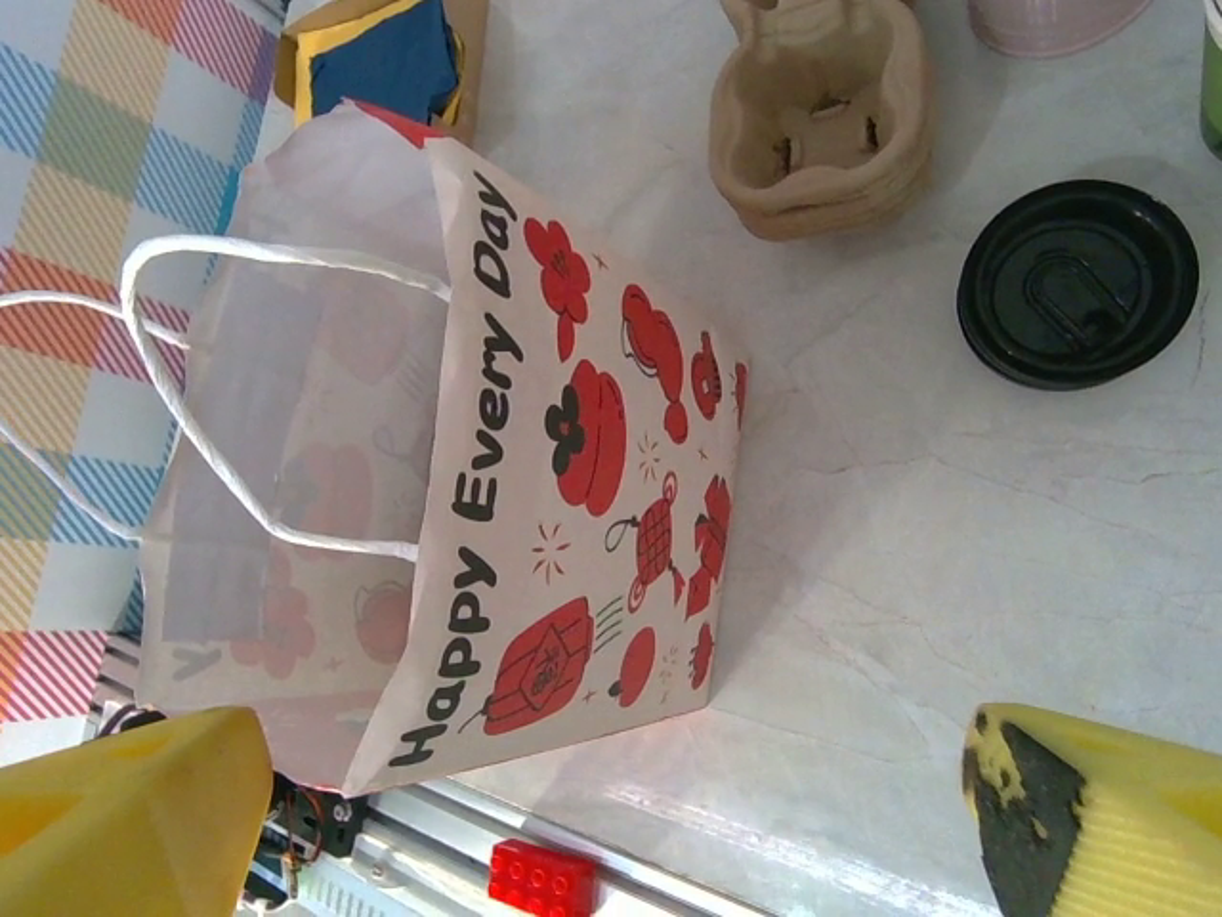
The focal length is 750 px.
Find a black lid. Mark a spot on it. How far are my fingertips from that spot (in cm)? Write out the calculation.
Where the fingertips would meet: pixel (614, 744), depth ≈ 9.3 cm
Black lid: pixel (1079, 276), depth ≈ 34.1 cm
Forward = object depth - fingertip depth = 34.1 - 9.3 = 24.8 cm
Right of the fingertips ≈ 21.8 cm
Down from the fingertips ≈ -12.0 cm
Straight-line distance = √(forward² + right² + down²) = √(24.8² + 21.8² + (-12.0)²) = 35.1 cm
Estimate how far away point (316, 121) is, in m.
0.26
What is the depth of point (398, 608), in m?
0.38
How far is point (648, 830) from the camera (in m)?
0.43
